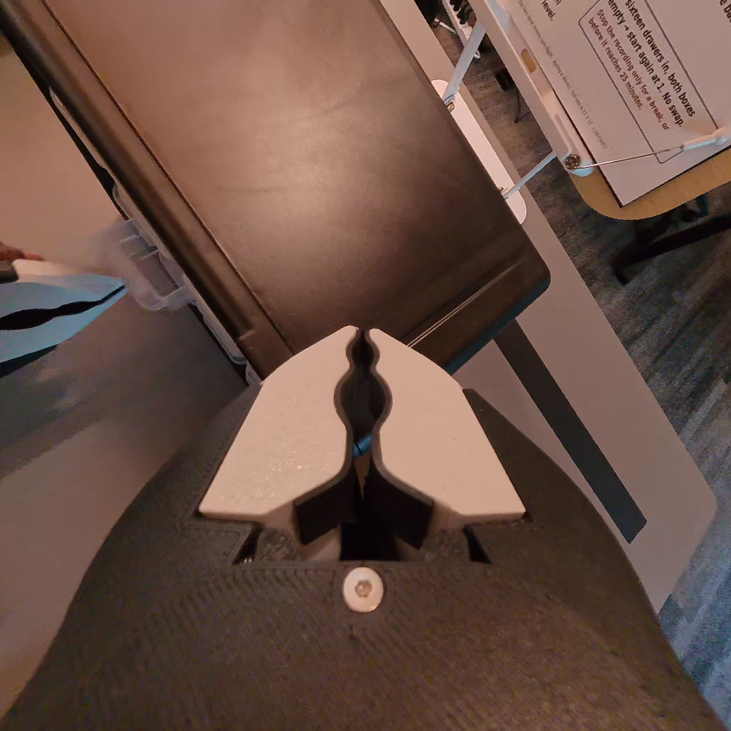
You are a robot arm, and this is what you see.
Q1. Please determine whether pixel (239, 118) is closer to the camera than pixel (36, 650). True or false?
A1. True

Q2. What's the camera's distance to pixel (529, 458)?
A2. Roughly 3.0 inches.

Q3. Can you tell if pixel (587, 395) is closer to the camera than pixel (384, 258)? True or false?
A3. False

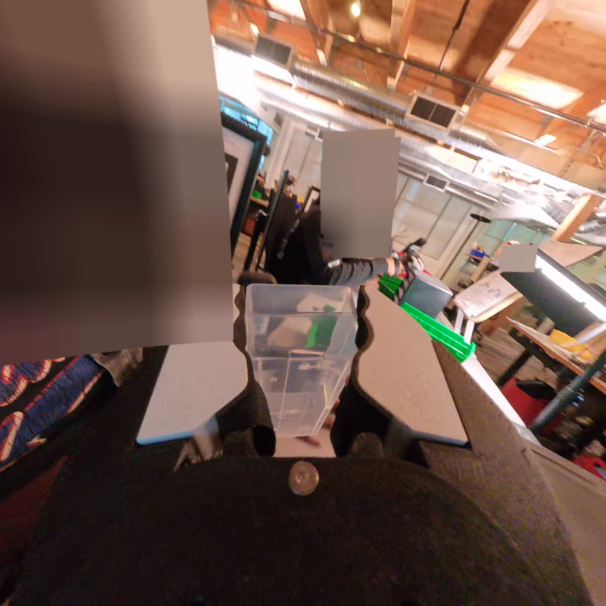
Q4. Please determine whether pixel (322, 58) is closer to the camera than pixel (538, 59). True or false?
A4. False

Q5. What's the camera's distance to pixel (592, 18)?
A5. Roughly 94.1 inches.

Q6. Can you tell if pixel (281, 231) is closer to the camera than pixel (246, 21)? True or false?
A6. True

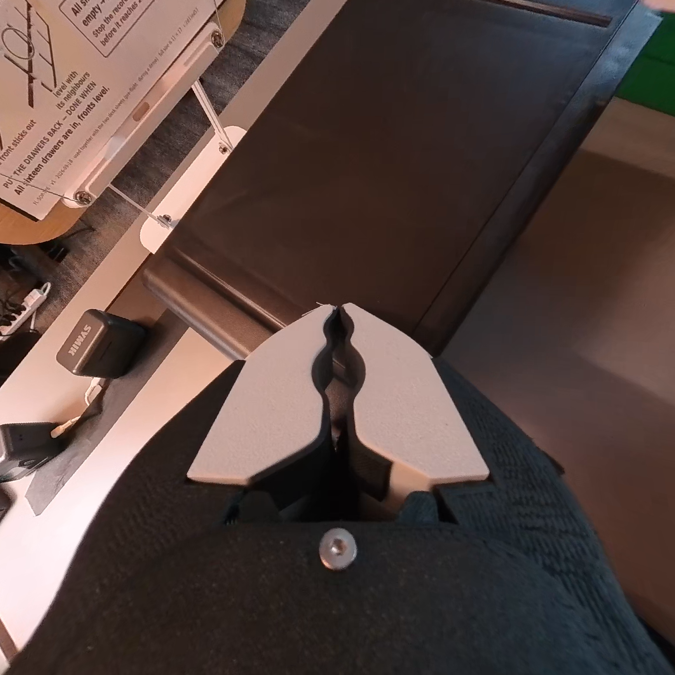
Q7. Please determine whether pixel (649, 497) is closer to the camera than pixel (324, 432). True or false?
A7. False

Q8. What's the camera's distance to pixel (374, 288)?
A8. Roughly 5.7 inches.

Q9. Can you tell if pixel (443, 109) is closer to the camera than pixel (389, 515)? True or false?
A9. True

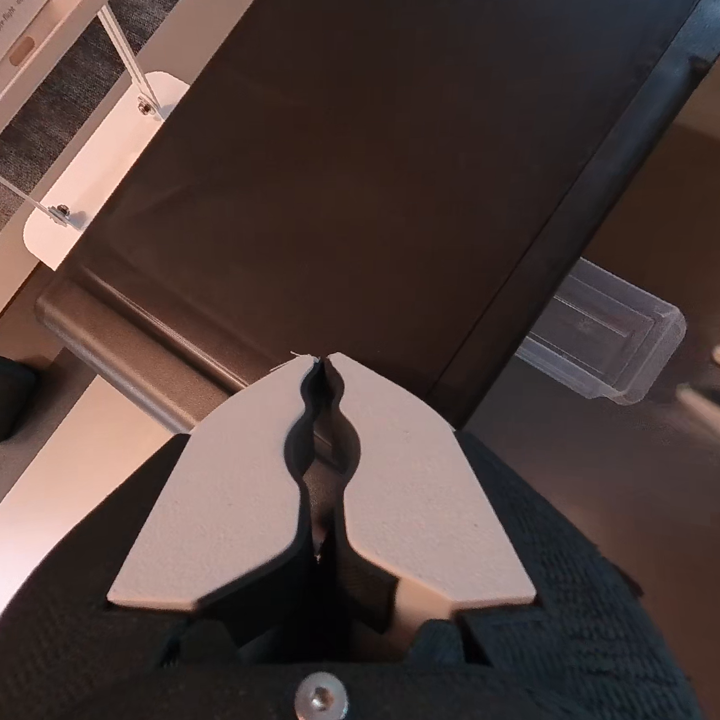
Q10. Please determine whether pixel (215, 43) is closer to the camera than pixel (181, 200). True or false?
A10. False

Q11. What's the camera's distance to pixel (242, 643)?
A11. Roughly 2.6 inches.

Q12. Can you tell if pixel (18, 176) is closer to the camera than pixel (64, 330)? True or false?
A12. False

